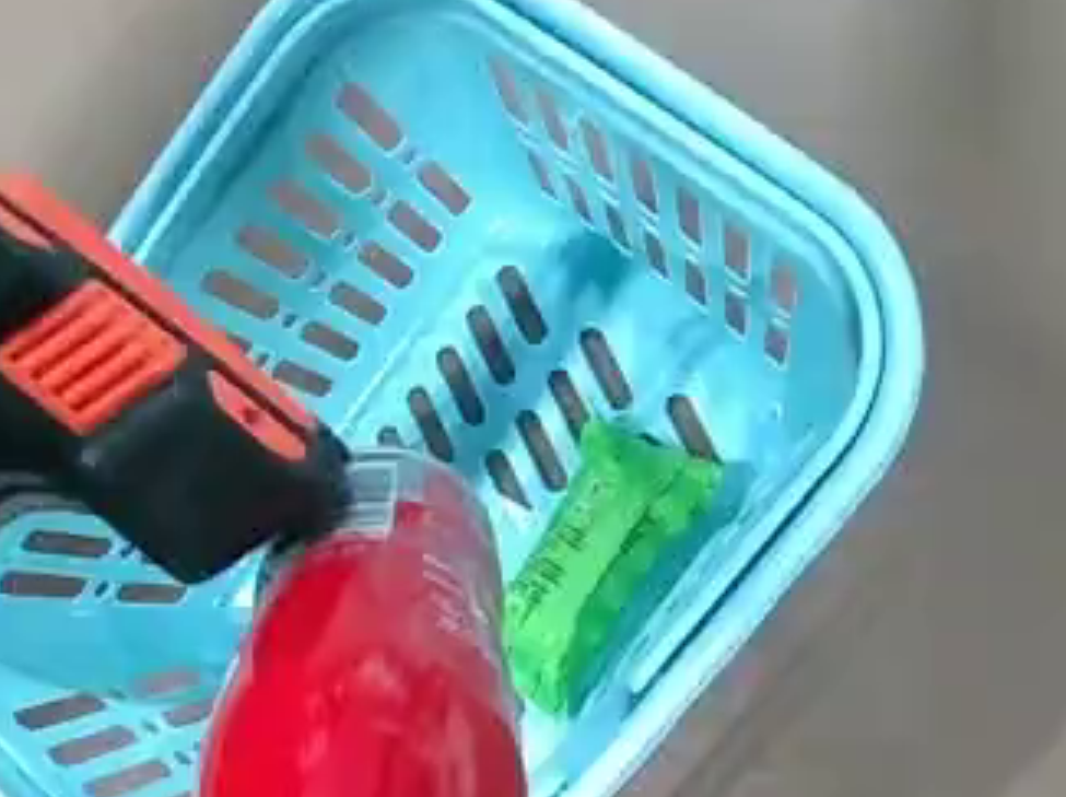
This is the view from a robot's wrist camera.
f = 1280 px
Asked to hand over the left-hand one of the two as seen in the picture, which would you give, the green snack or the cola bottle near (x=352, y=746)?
The cola bottle.

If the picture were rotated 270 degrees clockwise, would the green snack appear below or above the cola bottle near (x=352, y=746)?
Above.

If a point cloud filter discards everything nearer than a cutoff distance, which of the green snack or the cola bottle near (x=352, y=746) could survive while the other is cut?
The green snack.

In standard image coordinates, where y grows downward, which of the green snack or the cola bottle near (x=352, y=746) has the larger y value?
The cola bottle.

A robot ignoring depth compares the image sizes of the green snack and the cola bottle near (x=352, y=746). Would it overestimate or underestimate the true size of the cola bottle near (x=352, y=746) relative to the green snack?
Overestimate.

